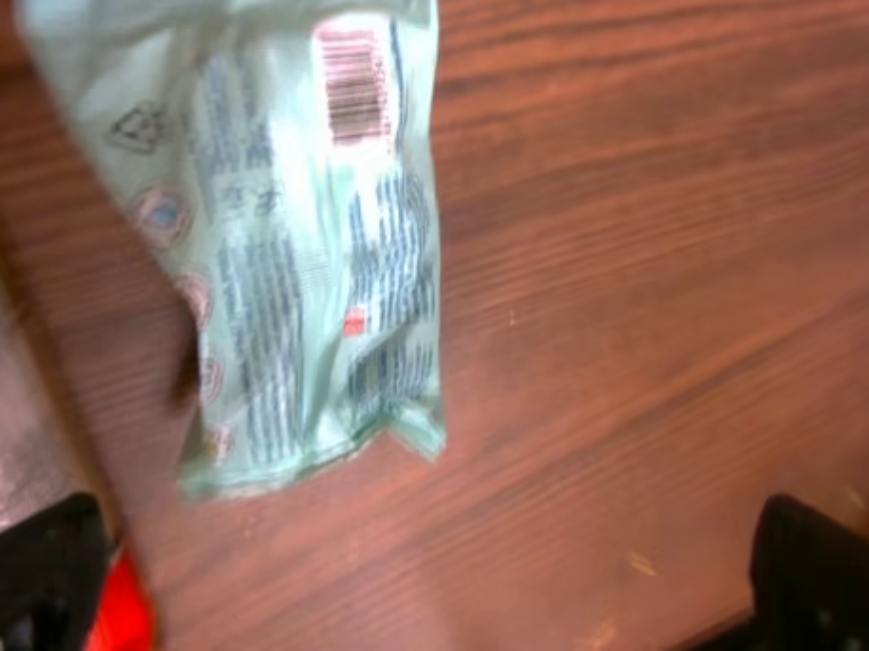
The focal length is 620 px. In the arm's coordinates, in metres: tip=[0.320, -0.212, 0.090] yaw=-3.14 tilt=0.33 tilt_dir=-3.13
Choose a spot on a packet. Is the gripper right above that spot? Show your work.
Packet: pixel (306, 234)
Spot straight below the gripper: (331, 334)
Error right in the picture ~ -0.004 m
Error up in the picture ~ 0.026 m
Picture right, in the arm's axes = (cos(yaw), sin(yaw)) = (cos(-3.14), sin(-3.14)) = (-1.000, -0.002)
Picture up, in the arm's axes = (-sin(yaw), cos(yaw)) = (0.002, -1.000)
Move = error right * picture right + error up * picture up = -0.004 * (-1.000, -0.002) + 0.026 * (0.002, -1.000) = (0.004, -0.026) m
New position = tip + move = (0.320, -0.212) + (0.004, -0.026) = (0.324, -0.238) m
Distance to move = sqrt(0.004**2 + (-0.026)**2) = 0.026 m
Lined up (within 0.02 m)? 0.026 >= 0.02, so no
